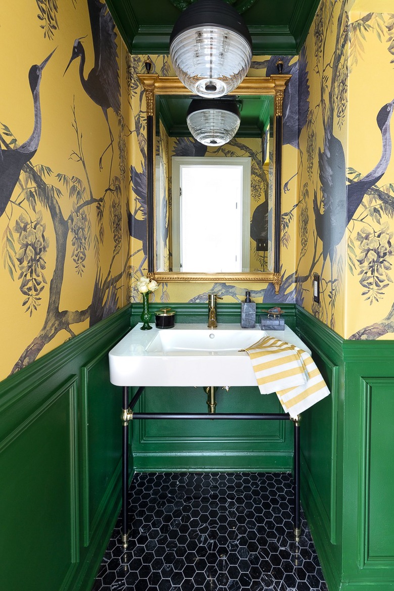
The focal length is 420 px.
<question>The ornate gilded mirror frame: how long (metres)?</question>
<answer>approximately 1.03 m</answer>
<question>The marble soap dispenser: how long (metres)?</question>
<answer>approximately 0.18 m</answer>
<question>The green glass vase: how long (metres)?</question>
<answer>approximately 0.18 m</answer>
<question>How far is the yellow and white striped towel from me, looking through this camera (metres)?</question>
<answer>approximately 1.57 m</answer>
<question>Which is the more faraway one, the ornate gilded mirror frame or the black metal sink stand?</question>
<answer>the ornate gilded mirror frame</answer>
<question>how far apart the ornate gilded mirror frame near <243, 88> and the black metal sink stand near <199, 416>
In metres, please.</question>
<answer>approximately 1.56 m</answer>
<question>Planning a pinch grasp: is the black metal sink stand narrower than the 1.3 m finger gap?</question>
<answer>yes</answer>
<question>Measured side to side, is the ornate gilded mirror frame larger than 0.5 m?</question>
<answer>yes</answer>
